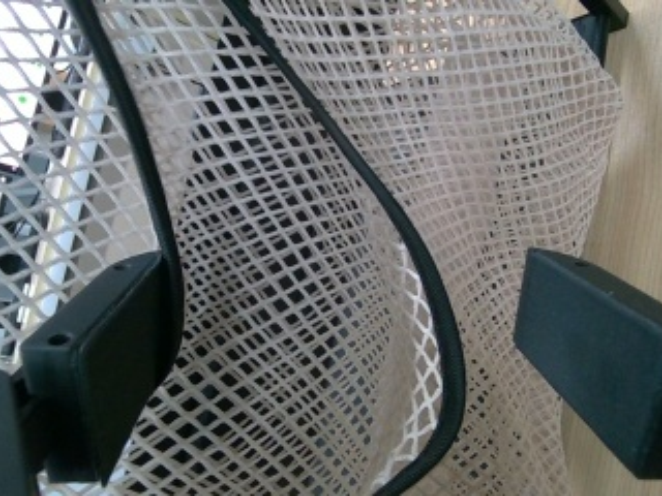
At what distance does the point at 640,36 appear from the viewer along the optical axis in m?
0.26

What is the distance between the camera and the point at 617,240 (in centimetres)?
25.0

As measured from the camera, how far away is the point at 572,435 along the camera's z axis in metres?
0.25

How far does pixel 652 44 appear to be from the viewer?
0.845 feet

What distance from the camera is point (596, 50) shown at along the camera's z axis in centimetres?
26.9

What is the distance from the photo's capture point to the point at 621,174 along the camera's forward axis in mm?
256

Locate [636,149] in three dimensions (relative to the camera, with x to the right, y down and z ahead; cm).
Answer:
(16.3, -5.3, 25.2)

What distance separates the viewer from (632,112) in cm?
25.8

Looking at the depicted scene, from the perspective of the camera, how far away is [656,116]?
249 millimetres

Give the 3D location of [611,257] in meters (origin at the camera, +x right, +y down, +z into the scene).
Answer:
(0.149, 0.005, 0.250)
